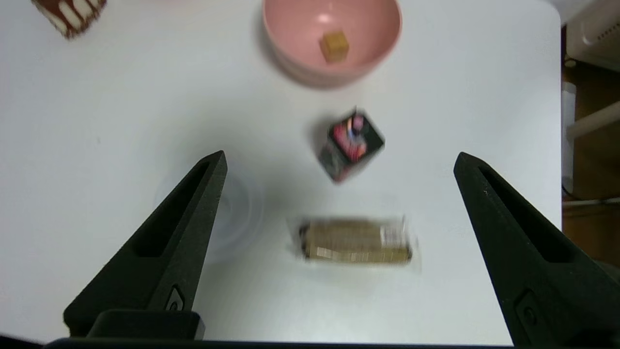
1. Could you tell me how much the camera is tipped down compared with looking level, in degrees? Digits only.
72
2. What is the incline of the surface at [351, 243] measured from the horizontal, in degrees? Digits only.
10
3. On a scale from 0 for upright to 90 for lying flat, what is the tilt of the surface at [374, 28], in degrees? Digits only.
21
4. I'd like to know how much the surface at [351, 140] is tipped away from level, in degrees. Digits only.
1
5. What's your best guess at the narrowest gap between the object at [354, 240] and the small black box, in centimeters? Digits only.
4
